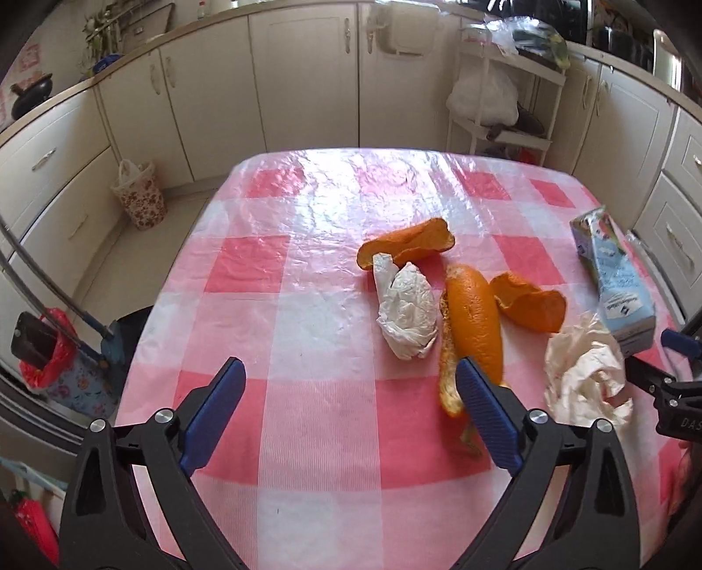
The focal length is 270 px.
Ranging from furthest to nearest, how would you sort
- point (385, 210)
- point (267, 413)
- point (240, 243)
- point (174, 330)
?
1. point (385, 210)
2. point (240, 243)
3. point (174, 330)
4. point (267, 413)

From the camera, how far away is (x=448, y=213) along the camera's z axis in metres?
0.215

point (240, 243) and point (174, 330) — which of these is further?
point (240, 243)

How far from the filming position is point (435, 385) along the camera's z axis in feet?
0.416

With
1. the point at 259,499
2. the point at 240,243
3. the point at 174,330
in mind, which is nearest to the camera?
the point at 259,499

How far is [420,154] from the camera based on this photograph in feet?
0.955

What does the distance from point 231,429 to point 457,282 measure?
0.139m

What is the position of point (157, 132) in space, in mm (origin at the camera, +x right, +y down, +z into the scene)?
(-816, -648, 795)

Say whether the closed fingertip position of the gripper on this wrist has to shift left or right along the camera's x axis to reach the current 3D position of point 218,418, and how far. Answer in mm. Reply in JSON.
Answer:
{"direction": "left", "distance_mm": 48}

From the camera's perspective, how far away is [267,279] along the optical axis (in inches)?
6.78

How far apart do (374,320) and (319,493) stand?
98mm

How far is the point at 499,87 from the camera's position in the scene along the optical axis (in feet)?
1.806

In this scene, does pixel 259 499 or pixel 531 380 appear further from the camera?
pixel 531 380

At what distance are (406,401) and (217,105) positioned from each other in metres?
1.131

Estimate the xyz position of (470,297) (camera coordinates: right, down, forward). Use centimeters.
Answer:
(6.1, 0.7, 12.7)

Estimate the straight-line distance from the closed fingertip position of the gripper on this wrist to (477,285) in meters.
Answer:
0.076

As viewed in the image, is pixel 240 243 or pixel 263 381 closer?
pixel 263 381

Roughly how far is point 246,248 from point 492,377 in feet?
0.588

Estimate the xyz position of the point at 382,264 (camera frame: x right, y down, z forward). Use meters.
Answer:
(0.020, -0.011, 0.155)

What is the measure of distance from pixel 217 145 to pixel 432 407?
117.6cm

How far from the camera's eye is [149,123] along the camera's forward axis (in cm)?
75.0

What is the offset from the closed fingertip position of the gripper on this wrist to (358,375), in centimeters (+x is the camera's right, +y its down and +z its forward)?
(0.5, 1.1, 0.1)

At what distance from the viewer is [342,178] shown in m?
0.252

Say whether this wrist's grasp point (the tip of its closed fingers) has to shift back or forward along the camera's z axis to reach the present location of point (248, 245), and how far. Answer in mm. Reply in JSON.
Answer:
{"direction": "forward", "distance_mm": 63}

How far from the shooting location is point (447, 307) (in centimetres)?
13.8

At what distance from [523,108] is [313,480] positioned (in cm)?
116.3

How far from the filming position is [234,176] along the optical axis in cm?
26.6
